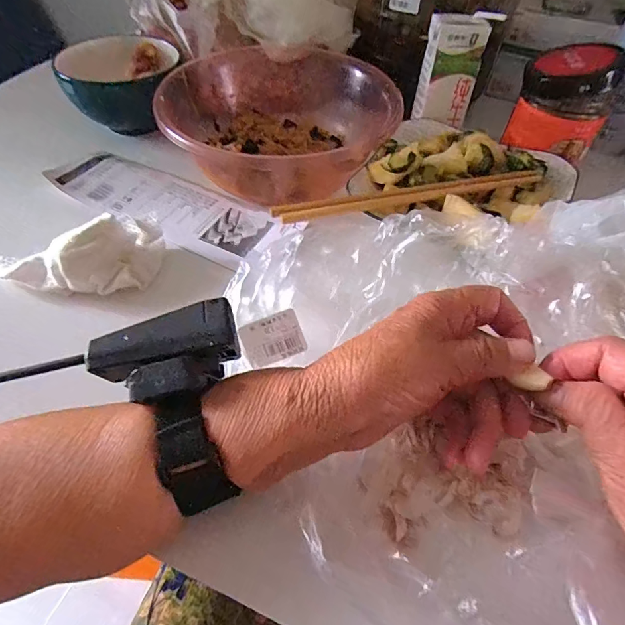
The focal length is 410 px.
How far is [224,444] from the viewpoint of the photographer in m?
0.187

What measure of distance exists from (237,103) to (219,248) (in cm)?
19.9

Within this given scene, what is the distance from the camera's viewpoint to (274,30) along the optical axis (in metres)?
0.438

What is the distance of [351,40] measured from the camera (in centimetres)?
46.4

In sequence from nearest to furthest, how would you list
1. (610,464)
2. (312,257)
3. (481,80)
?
(610,464), (312,257), (481,80)

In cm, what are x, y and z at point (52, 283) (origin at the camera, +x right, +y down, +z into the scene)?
(-19.3, -2.1, 30.7)

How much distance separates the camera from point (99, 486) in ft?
0.593

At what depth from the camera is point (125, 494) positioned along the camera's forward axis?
0.182 meters

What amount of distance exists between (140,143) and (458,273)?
15.00 inches

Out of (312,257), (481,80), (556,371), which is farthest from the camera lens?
(481,80)

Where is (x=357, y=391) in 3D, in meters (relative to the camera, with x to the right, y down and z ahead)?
(0.020, 0.035, 0.185)

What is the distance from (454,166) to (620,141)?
22.7cm

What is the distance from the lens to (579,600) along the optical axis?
0.177 meters

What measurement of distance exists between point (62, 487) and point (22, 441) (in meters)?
0.031

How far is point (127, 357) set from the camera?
0.643 ft

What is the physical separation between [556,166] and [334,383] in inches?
13.65

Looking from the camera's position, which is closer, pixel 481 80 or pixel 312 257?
pixel 312 257

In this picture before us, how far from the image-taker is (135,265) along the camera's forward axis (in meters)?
0.321

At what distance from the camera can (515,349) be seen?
8.24 inches

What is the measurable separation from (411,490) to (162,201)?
12.72 inches

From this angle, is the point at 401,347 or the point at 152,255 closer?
the point at 401,347

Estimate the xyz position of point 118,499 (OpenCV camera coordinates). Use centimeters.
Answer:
(-8.5, 8.2, 18.2)
